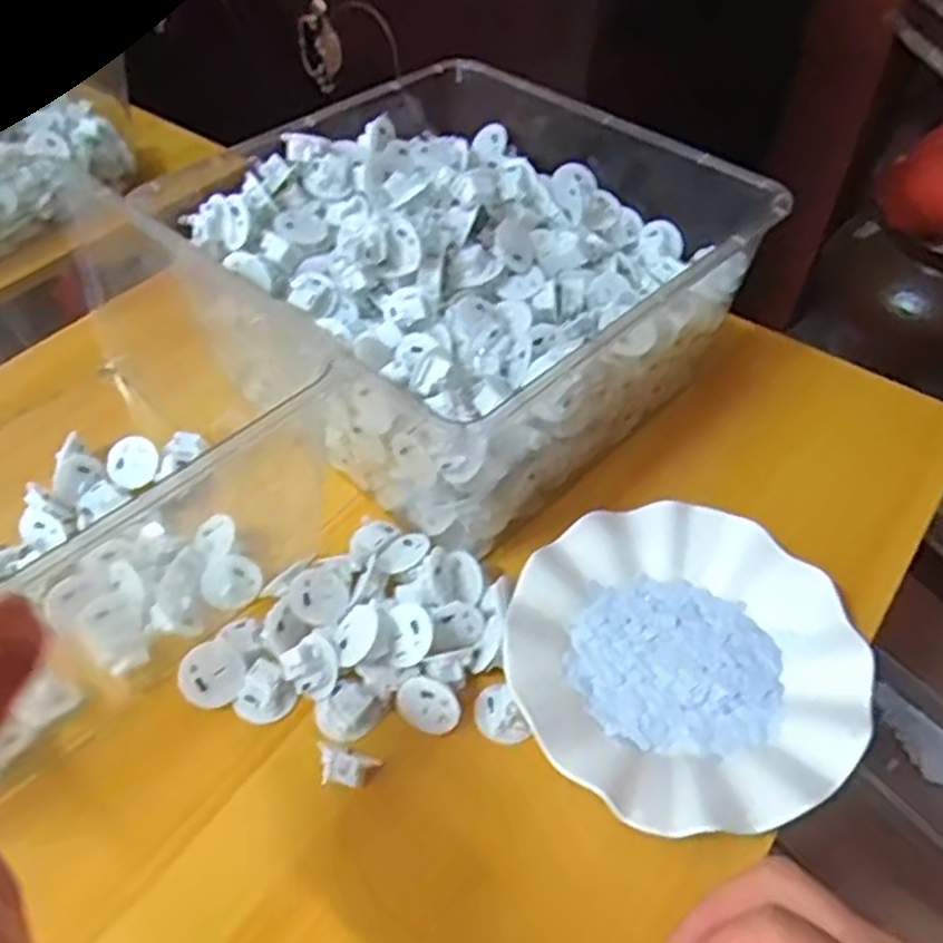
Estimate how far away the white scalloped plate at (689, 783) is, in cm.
44.0
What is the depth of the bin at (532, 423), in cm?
56.8
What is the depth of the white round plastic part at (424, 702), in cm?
41.9
